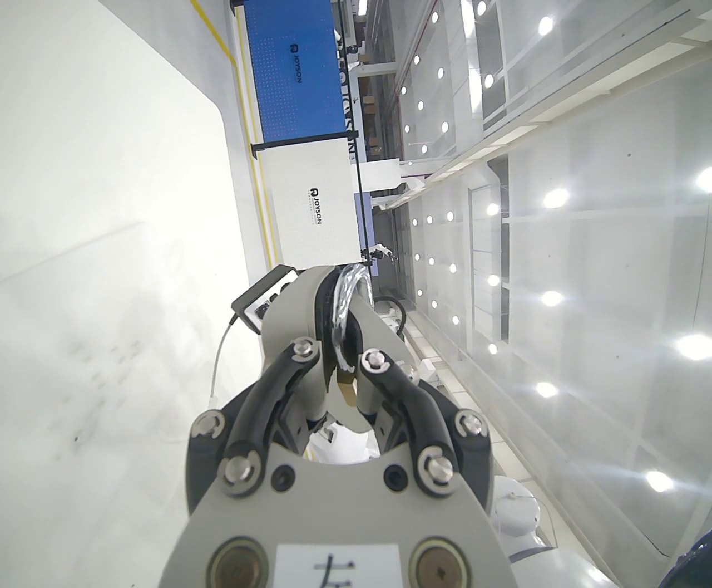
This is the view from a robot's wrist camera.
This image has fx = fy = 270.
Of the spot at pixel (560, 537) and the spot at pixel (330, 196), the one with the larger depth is the spot at pixel (560, 537).
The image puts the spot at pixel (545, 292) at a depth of three hundred sixty-eight centimetres.
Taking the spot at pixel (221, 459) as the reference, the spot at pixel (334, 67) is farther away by two hundred fifty-three centimetres.
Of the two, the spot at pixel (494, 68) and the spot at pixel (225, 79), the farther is the spot at pixel (494, 68).
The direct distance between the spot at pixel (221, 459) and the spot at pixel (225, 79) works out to three hundred centimetres.
